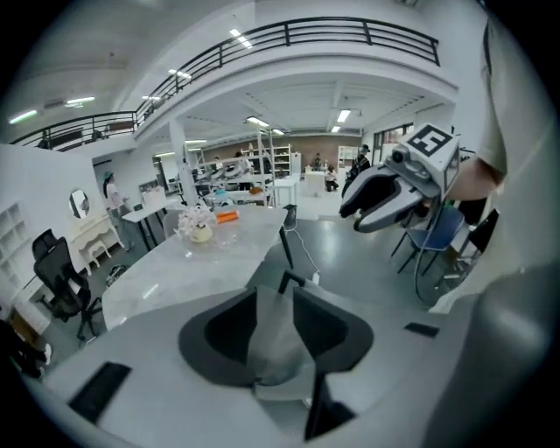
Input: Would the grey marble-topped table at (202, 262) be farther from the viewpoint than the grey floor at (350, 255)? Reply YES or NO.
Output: NO.
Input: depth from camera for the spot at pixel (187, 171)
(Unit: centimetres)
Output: Approx. 270.9 cm.
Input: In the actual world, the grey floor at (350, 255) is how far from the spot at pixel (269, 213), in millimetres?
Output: Approx. 1253 mm.
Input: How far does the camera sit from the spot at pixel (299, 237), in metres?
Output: Approx. 1.983 m.
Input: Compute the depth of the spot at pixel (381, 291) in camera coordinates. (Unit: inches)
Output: Approx. 41.4 in.
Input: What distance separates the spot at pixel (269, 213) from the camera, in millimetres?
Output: Approx. 1000 mm.
